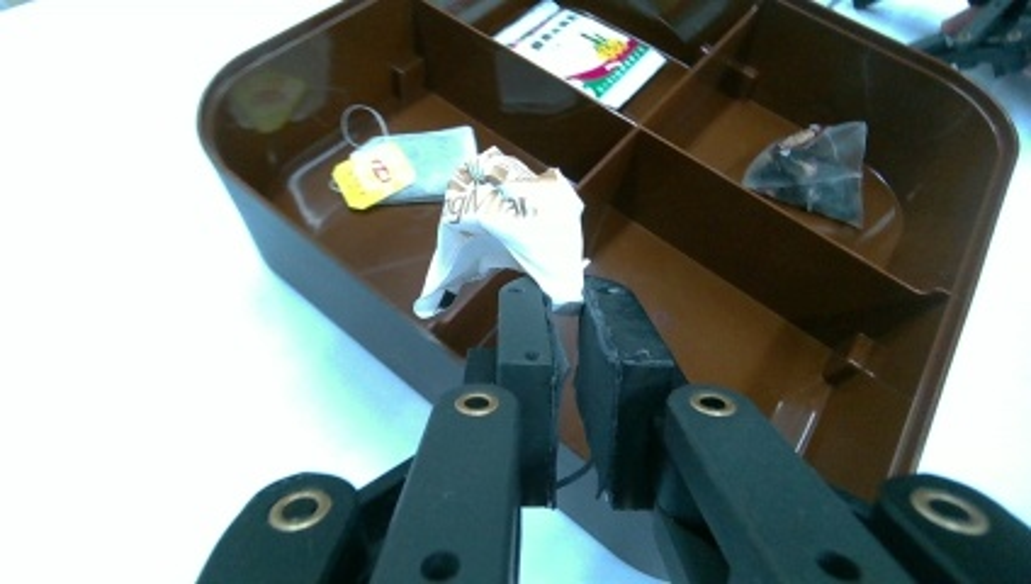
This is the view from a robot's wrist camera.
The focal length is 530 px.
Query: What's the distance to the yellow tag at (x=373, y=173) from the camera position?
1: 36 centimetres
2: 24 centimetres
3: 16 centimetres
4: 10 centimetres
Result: 2
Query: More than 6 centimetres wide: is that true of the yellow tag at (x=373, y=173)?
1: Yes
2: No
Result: 2
